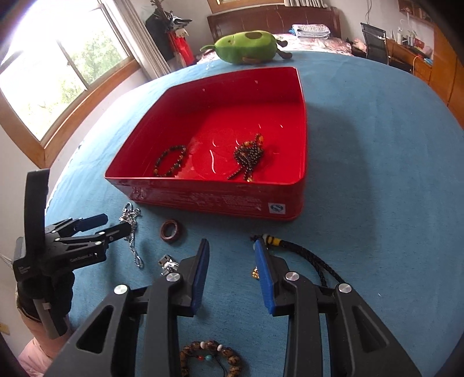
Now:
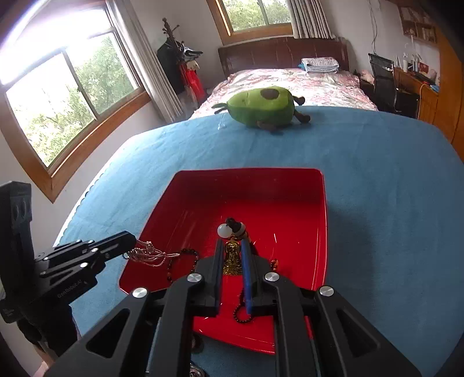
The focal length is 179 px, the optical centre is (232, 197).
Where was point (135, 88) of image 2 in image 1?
[124, 57]
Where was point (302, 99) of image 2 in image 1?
[285, 42]
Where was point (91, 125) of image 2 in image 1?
[82, 95]
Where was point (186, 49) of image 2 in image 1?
[174, 18]
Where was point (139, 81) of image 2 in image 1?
[128, 51]
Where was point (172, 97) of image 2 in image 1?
[162, 63]
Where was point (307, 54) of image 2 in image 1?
[298, 21]
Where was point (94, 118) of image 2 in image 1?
[85, 89]
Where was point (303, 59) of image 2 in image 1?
[294, 25]
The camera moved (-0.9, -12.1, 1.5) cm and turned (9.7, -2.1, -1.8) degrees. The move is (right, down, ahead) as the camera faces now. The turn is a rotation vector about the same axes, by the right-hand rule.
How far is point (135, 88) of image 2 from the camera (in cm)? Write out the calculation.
Same point in image 1: (124, 57)
Lens distortion: too large to triangulate
Depth by eye ≈ 150.0 cm
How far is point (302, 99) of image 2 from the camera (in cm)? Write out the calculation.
Same point in image 1: (285, 42)
Lens distortion: too large to triangulate
Depth by eye ≈ 42.6 cm
